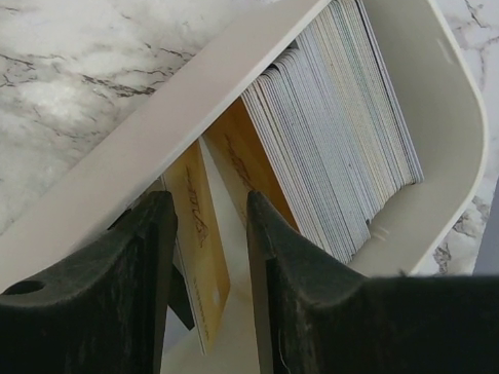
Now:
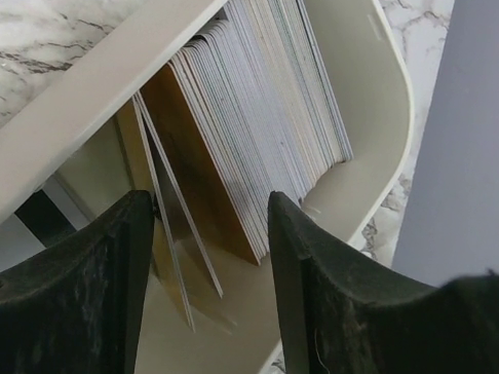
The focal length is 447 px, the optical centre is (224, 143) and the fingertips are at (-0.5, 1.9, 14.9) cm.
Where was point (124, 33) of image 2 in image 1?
[203, 61]
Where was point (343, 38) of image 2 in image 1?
[412, 63]
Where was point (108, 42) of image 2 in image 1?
[188, 70]
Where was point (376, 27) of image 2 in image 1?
[446, 50]
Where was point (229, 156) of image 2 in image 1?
[297, 178]
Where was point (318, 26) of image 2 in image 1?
[388, 51]
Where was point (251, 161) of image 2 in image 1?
[319, 183]
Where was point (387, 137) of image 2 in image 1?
[460, 159]
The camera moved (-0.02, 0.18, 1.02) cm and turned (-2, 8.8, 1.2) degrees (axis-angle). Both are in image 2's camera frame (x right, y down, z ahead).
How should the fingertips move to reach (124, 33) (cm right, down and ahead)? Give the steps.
In image 1: (203, 61)
Lens distortion: small
With the camera's turn undone = (203, 61) rotated by (2, -8.8, -1.2) degrees = (131, 44)
Parallax in y = 44 − 33 = 11 px
Pixels from centre = 44 − 143 = -99 px
Depth = (focal length × move down − pixels from centre × move ahead) ÷ parallax = (447 × 0.18 − (-99) × 1.02) ÷ 11 = (80.46 − (-100.98)) ÷ 11 = 181.44 ÷ 11 = 16.5 cm
Right of the camera = (x − centre x) × depth ÷ focal length = (124 − 224) × 16.5 ÷ 447 = -3.7 cm
Down from the camera = (y − centre y) × depth ÷ focal length = (33 − 143) × 16.5 ÷ 447 = -4.1 cm
Offset = (right, down, depth) − fingertips = (-3.7, -4.1, 16.5) − (-0.5, 1.9, 14.9) = (-3.2, -6.0, 1.6) cm
Between the fingers? no
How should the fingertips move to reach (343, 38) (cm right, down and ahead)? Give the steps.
In image 1: (412, 63)
Lens distortion: small
With the camera's turn undone = (412, 63) rotated by (2, -8.8, -1.2) degrees = (335, 48)
Parallax in y = 48 − 38 = 10 px
Pixels from centre = 48 − 143 = -95 px
Depth = (focal length × move down − pixels from centre × move ahead) ÷ parallax = (447 × 0.18 − (-95) × 1.02) ÷ 10 = (80.46 − (-96.9)) ÷ 10 = 177.36 ÷ 10 = 17.7 cm
Right of the camera = (x − centre x) × depth ÷ focal length = (343 − 224) × 17.7 ÷ 447 = 4.7 cm
Down from the camera = (y − centre y) × depth ÷ focal length = (38 − 143) × 17.7 ÷ 447 = -4.2 cm
Offset = (right, down, depth) − fingertips = (4.7, -4.2, 17.7) − (-0.5, 1.9, 14.9) = (5.2, -6.1, 2.8) cm
Between the fingers? no
